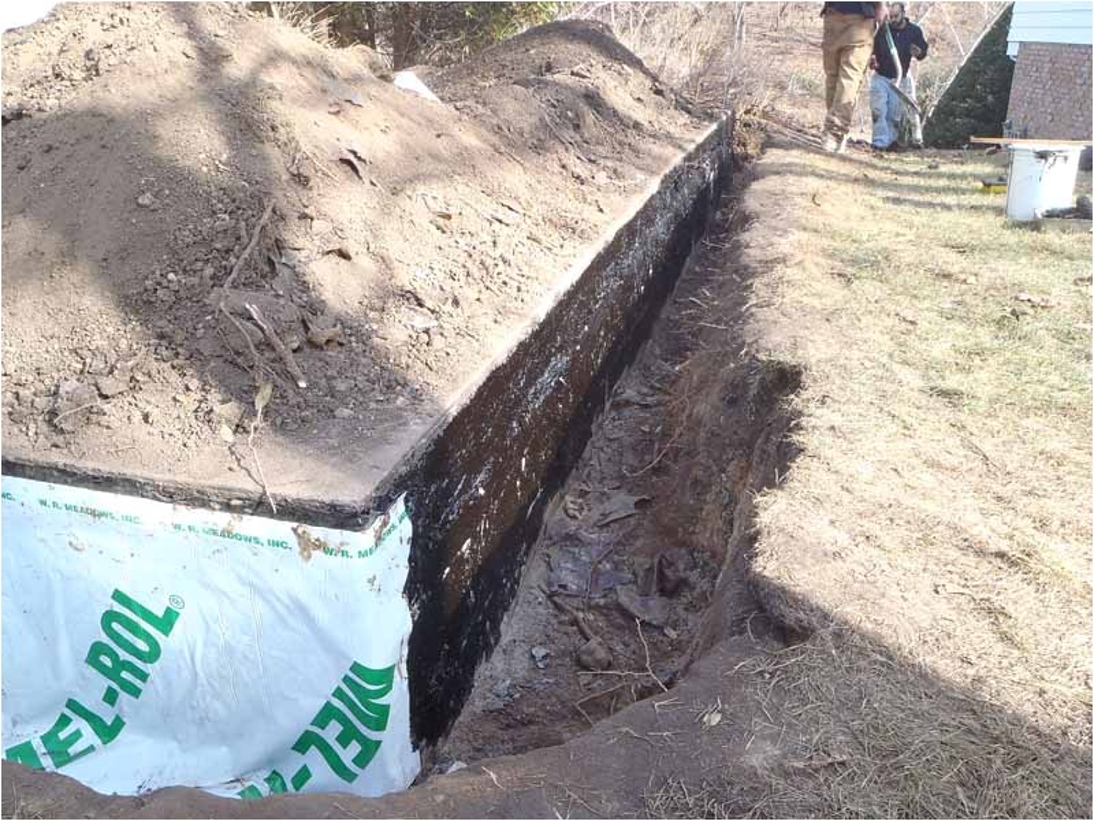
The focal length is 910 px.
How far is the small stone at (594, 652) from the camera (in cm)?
366.0
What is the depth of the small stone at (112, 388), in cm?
303.1
